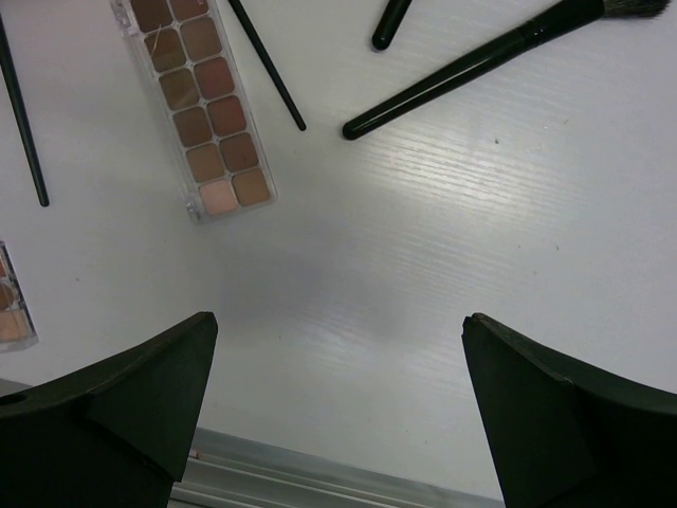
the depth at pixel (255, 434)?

11.4 inches

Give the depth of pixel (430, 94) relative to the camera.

9.1 inches

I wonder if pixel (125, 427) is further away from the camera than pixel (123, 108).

no

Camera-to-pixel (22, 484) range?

2.4 inches

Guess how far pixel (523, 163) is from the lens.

9.7 inches

